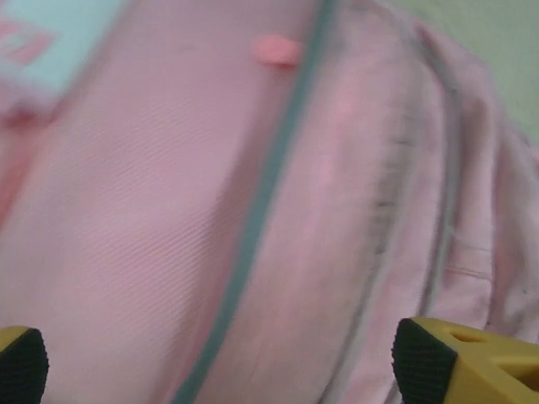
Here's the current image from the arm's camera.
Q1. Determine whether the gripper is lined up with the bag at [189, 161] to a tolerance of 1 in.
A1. yes

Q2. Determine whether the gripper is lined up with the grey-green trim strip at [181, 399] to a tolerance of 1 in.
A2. no

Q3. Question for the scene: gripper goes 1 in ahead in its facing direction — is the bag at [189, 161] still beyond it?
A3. yes

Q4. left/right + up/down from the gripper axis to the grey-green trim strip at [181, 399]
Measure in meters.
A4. 0.01 m to the left, then 0.06 m down

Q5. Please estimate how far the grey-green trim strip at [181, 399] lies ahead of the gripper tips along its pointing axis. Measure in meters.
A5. around 0.03 m

